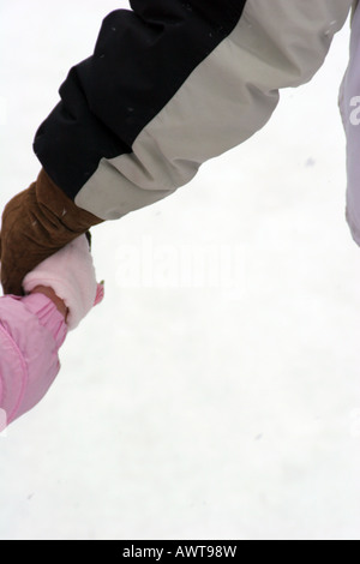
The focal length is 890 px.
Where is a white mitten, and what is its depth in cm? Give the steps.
Location: (70, 280)
Endpoints: (58, 252), (84, 316)
Apparent size = sqrt((84 - 58)^2 + (316 - 252)^2) = 69 px
Actual size: about 8.5 cm
Distance = focal length * actual size / apparent size = 890 * 8.5 / 69 = 109.6 cm
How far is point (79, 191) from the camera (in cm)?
94.4
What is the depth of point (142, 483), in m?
1.403
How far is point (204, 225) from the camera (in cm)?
157.3
